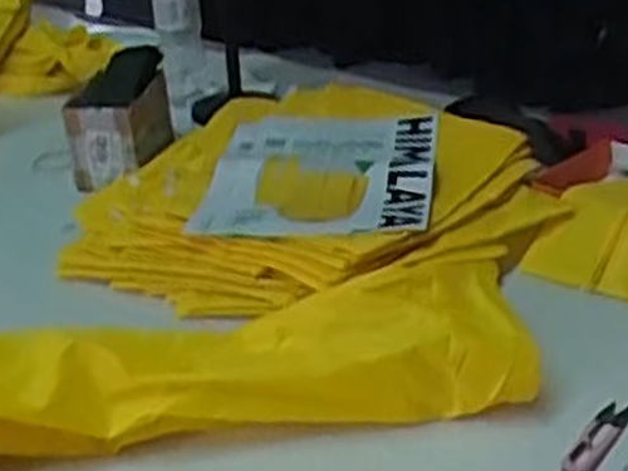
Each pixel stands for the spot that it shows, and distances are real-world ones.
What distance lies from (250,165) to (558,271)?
344 millimetres

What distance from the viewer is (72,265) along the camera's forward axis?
99.8 cm

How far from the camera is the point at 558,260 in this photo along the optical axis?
0.968 meters

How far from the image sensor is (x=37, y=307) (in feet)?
3.993

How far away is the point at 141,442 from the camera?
73.9 cm

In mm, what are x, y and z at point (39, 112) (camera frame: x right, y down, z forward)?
(-396, -178, 1473)

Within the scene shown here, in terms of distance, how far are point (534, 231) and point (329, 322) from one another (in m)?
0.301

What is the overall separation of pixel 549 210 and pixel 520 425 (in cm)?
30.6

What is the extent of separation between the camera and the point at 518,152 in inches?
43.12

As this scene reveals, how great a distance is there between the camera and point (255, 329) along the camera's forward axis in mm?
775

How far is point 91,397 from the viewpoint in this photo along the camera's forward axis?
72.5cm

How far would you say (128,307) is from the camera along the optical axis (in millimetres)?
1169

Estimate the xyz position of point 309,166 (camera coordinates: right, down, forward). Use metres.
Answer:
(-0.005, -0.074, 1.087)

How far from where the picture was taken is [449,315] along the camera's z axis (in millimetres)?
765

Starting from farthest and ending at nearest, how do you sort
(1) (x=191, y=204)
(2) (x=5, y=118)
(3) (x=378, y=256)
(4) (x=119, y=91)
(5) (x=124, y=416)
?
(2) (x=5, y=118)
(4) (x=119, y=91)
(1) (x=191, y=204)
(3) (x=378, y=256)
(5) (x=124, y=416)

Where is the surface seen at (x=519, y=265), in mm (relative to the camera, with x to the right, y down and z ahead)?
(197, 29, 958)

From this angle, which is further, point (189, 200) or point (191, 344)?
point (189, 200)

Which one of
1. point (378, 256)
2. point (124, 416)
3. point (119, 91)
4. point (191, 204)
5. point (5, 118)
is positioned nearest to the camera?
point (124, 416)

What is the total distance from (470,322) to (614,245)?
24.1cm

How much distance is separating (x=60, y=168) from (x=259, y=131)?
0.808ft

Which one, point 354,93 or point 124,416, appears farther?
point 354,93

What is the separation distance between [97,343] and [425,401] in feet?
0.801

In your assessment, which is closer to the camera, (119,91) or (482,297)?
(482,297)
